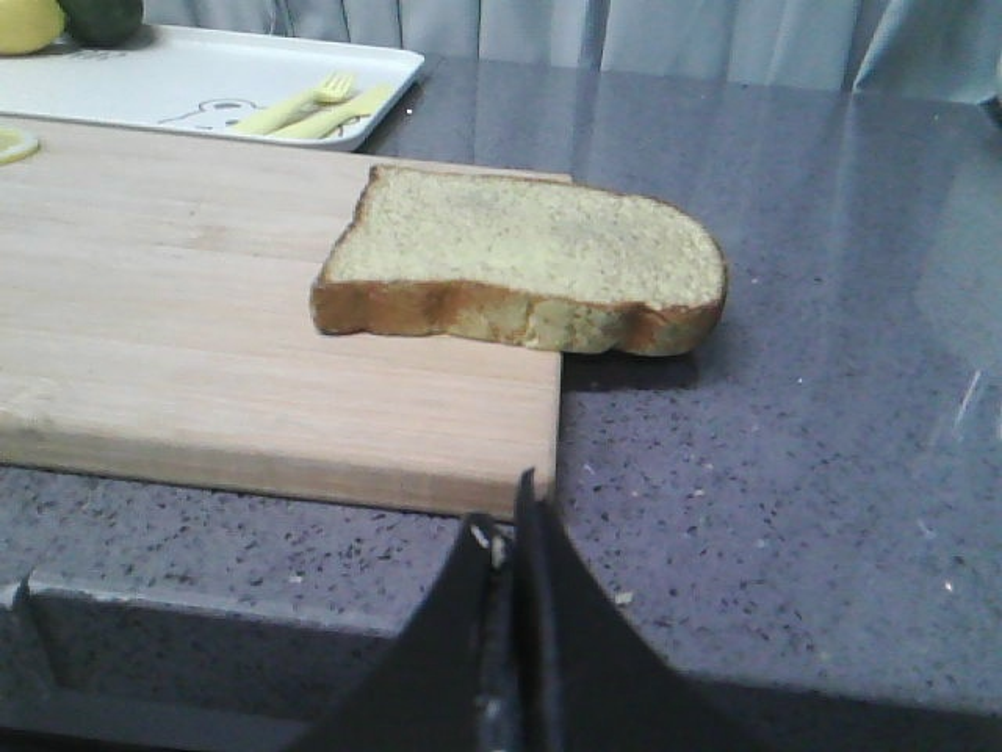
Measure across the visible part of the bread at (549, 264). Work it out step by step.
Physical size ≈ 14.1 cm
Edge pixels: (334, 247), (726, 278)
Size in the image = sqrt((726 - 334)^2 + (278 - 247)^2) = 393 px
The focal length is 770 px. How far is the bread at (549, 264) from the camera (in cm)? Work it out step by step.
Depth = focal length * physical size / size in the image = 770 * 14.1 / 393 = 27.6 cm
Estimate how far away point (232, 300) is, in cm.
27.0
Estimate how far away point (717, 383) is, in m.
0.28
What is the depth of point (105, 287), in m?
0.27
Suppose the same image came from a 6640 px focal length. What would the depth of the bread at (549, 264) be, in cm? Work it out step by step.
Depth = focal length * physical size / size in the image = 6640 * 14.1 / 393 = 238.2 cm
